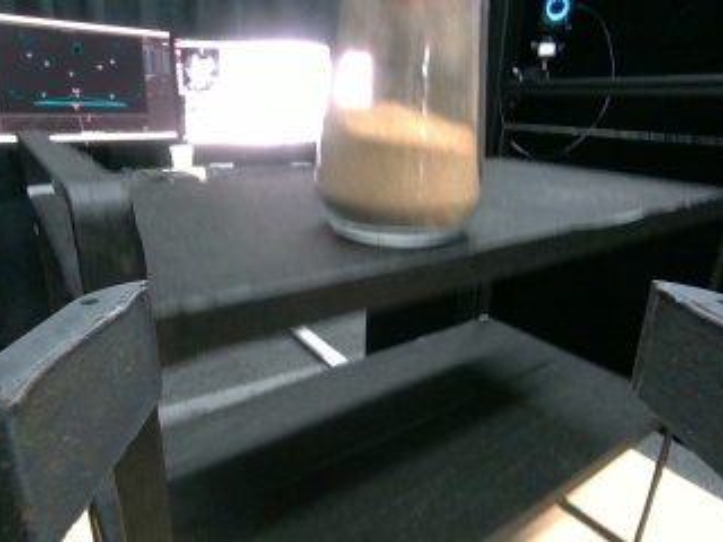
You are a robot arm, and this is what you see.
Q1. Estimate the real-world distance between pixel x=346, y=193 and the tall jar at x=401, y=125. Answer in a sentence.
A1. Measured in 3D, the distance from pixel x=346, y=193 to the tall jar at x=401, y=125 is 0.027 metres.

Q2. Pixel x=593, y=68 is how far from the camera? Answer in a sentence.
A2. The estimated depth of pixel x=593, y=68 from the camera is 1.170 metres.

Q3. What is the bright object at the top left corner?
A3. Monitor

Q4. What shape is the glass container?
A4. Round, roughly cylindrical

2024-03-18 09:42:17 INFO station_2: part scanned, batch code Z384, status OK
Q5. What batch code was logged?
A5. Z384

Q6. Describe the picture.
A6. A glass container partly filled with a tan, grainy substance stands on a dark table with a lower shelf, with two lit screens behind it and gripper fingers at the sides.

